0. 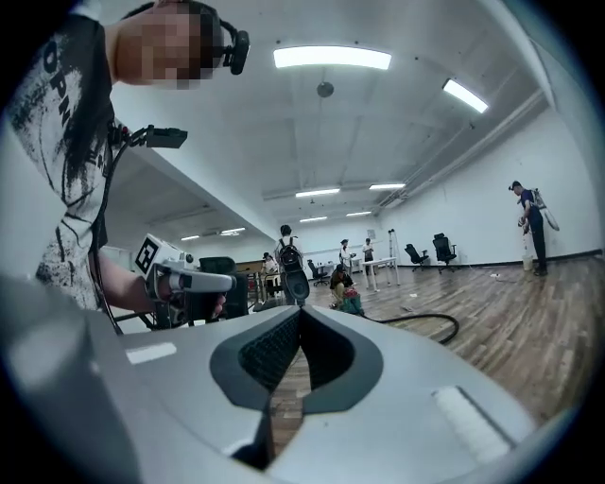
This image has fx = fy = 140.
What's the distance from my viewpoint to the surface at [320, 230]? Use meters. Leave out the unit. 6.10
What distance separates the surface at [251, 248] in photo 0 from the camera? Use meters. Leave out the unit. 5.69
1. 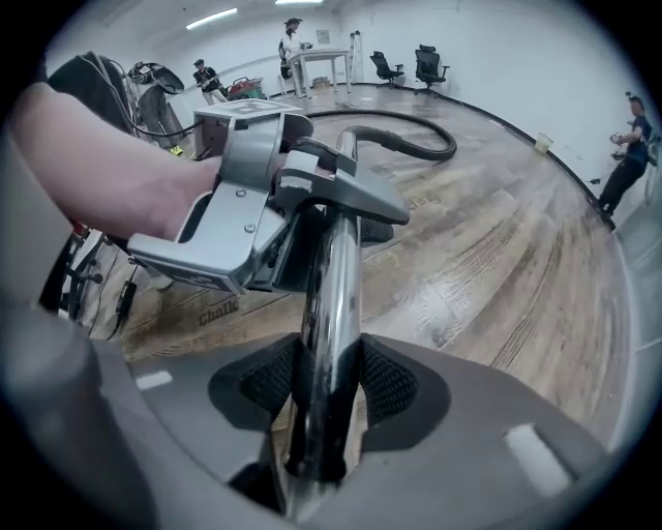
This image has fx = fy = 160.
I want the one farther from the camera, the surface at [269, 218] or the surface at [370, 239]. surface at [370, 239]
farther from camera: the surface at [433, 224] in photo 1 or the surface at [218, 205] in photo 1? surface at [433, 224] in photo 1
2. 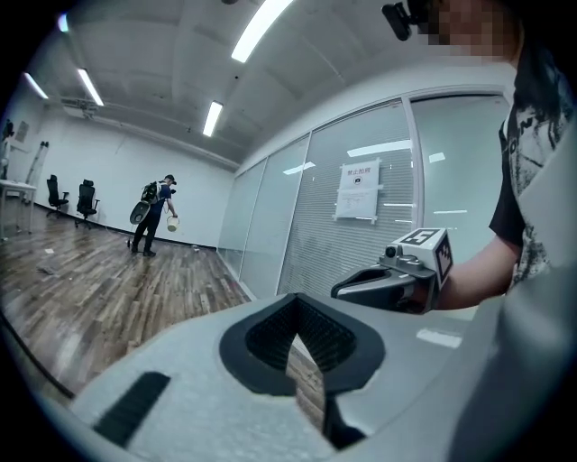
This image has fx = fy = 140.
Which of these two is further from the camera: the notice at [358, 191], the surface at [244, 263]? surface at [244, 263]
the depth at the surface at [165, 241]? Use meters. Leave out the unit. 3.05
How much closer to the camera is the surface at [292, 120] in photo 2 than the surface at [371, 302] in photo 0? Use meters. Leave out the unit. 0.59
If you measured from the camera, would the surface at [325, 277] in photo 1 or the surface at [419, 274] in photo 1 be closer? surface at [325, 277] in photo 1
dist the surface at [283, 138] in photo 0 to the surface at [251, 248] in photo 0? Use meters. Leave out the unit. 4.24
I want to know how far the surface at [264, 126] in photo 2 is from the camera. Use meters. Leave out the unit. 3.00
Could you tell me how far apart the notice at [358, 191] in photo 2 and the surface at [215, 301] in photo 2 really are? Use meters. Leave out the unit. 1.98
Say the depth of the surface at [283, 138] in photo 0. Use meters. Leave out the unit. 2.80
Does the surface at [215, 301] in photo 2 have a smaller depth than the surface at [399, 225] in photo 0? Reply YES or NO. YES
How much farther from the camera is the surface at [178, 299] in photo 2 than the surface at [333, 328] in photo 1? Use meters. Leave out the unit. 1.16
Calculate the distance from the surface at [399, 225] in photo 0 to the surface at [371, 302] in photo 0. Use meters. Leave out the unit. 4.52
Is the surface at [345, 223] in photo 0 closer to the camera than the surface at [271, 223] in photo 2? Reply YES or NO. NO
